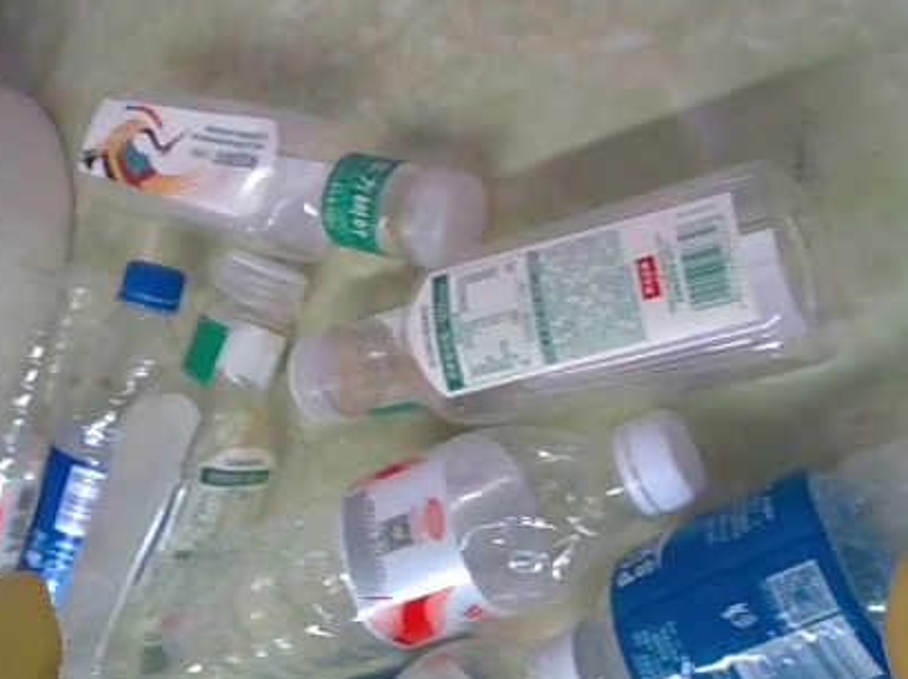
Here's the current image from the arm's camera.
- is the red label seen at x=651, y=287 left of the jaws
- No
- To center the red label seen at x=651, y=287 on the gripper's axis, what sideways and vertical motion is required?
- Right 0.056 m, down 0.039 m
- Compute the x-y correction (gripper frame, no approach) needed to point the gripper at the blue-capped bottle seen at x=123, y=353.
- Left 0.179 m, down 0.165 m
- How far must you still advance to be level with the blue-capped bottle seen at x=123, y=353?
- 0.333 m
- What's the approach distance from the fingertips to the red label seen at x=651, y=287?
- 0.157 m
